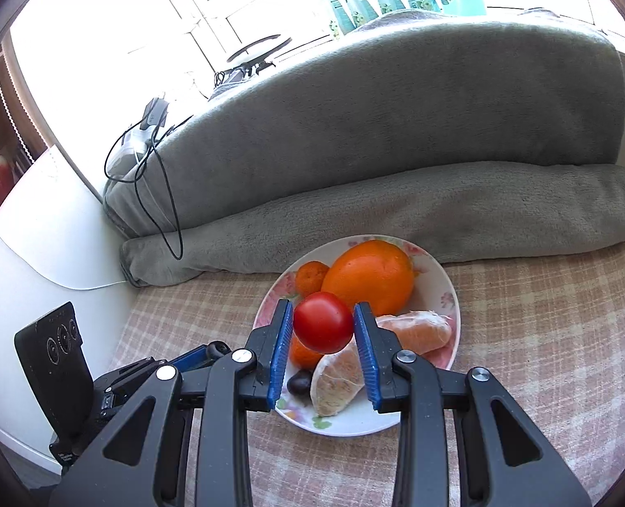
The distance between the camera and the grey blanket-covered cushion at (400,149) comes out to 19.4 cm.
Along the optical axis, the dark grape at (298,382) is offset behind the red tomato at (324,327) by 5.7 cm.
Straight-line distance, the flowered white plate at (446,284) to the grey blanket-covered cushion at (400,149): 11.8 cm.
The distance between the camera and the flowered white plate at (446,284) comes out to 17.1 cm.
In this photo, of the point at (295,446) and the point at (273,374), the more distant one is the point at (295,446).
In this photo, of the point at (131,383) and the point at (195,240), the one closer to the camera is the point at (131,383).
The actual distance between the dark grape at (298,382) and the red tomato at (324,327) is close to 8.6 cm.
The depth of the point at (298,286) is 22.8 cm.
